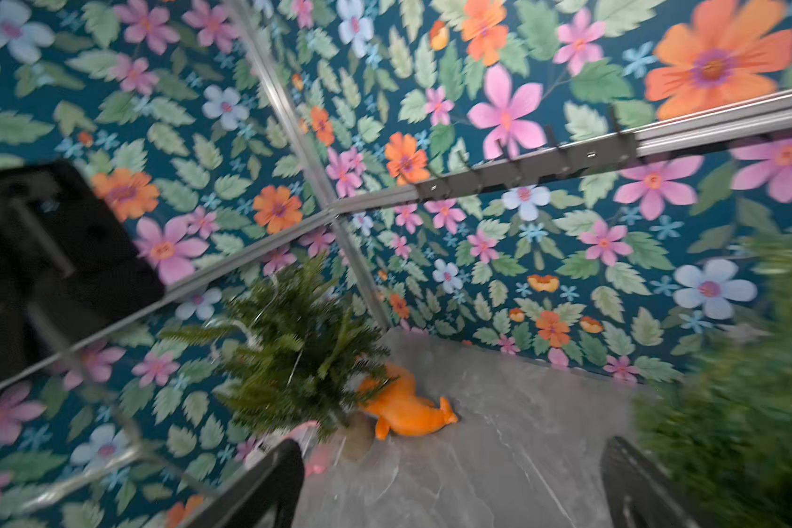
Prompt: to reach the blurred tree at pixel column 783, row 390 do the jaws go right?
Response: yep

